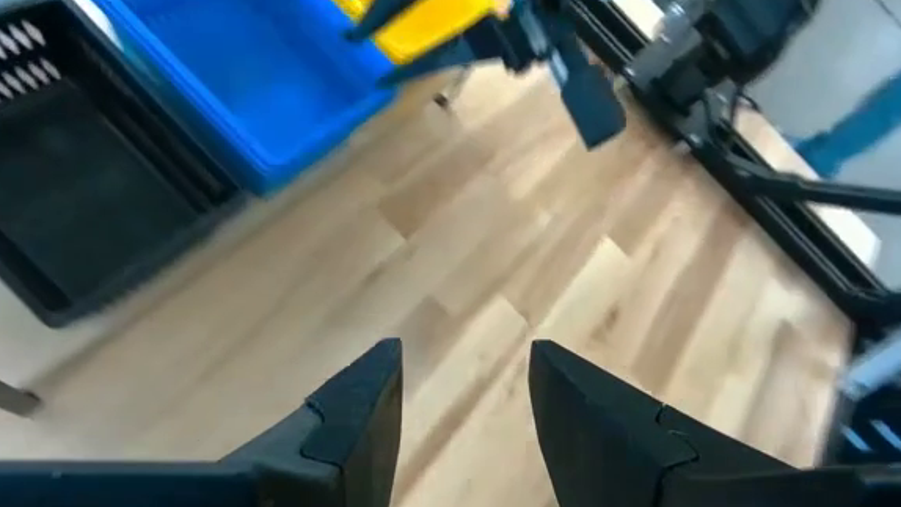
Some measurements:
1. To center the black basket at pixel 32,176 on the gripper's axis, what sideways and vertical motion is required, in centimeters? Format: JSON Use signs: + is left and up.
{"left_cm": 25.5, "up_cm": 0.8}
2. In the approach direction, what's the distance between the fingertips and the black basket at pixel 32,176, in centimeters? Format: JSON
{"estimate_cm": 21.4}
